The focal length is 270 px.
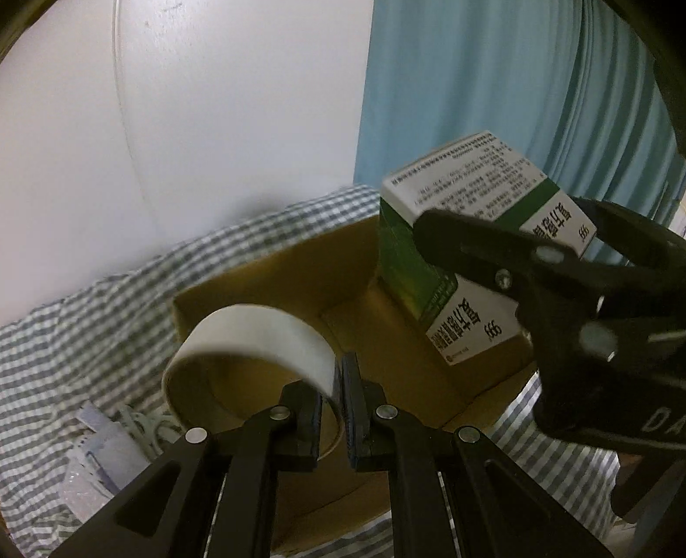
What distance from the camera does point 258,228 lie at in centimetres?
31.9

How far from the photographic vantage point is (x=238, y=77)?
0.733 ft

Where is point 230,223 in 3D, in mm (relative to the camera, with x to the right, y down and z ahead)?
(-156, -79, 349)

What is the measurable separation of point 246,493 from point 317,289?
0.694 feet

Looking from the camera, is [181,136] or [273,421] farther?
[181,136]

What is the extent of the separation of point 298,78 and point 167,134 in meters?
0.17

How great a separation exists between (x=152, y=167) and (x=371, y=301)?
0.30 metres

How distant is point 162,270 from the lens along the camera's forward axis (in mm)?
267

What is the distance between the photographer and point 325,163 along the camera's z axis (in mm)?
381

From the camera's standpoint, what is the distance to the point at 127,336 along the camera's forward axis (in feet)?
0.74

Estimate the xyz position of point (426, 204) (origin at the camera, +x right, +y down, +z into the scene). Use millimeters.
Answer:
(29, -26, 89)

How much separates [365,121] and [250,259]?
0.28 metres

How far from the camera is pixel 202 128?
0.790 feet

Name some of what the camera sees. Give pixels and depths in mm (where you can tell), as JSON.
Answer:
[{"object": "blue-green curtain", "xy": [516, 81]}, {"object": "white tape roll", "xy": [254, 339]}, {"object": "brown cardboard box", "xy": [271, 273], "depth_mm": 204}]

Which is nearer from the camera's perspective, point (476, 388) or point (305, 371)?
point (305, 371)

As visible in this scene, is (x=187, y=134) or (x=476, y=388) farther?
(x=187, y=134)

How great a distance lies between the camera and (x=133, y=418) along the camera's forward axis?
0.19 m

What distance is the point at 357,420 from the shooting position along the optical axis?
0.241 ft
